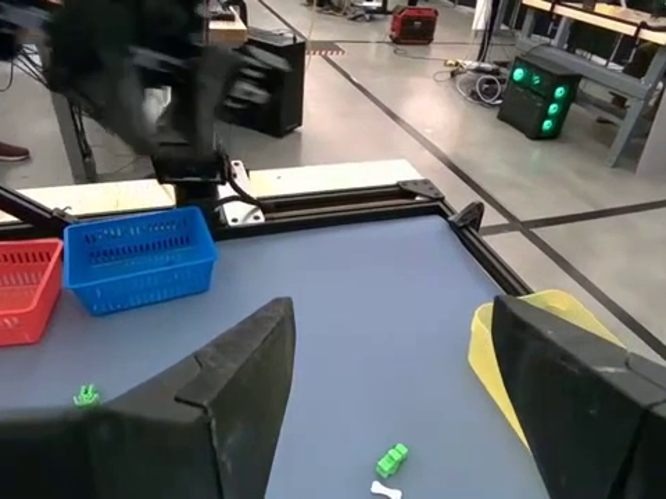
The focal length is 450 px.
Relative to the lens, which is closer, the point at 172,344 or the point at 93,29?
the point at 93,29

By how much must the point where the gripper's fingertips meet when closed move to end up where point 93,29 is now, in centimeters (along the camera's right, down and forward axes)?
(-13.7, -13.2, 12.5)

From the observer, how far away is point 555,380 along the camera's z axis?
0.077m

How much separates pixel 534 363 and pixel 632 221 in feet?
9.478

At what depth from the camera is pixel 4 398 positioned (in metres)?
0.414

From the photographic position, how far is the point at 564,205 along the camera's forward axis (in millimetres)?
2540

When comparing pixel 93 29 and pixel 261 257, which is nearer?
pixel 93 29

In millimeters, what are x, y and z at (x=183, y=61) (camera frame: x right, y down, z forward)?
(-94, -119, 285)

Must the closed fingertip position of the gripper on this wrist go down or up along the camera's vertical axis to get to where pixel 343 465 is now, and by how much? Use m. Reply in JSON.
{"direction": "down", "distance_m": 0.167}

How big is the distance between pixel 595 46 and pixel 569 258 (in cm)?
214.8

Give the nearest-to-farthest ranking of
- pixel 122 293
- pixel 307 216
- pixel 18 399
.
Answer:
1. pixel 18 399
2. pixel 122 293
3. pixel 307 216

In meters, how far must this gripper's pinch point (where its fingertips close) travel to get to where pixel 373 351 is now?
0.396

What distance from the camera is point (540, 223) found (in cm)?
234.8

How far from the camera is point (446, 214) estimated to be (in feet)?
2.356

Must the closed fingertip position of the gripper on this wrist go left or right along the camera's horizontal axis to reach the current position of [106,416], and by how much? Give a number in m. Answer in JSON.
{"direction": "left", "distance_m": 0.034}

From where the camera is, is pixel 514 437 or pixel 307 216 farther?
pixel 307 216

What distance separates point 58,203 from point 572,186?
283.0 centimetres

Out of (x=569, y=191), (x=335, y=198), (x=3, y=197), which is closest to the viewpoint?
(x=3, y=197)

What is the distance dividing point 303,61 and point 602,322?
2205mm

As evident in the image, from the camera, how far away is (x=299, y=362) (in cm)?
47.3

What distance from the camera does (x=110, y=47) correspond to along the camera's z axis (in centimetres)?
23.9

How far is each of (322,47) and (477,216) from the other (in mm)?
4517

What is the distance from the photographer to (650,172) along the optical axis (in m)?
3.019

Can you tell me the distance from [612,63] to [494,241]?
6.747 feet

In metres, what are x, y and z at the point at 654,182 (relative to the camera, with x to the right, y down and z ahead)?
(2.135, -0.447, 2.896)

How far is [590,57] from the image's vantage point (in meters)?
3.326

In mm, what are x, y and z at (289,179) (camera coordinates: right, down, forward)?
(-76, -123, 793)
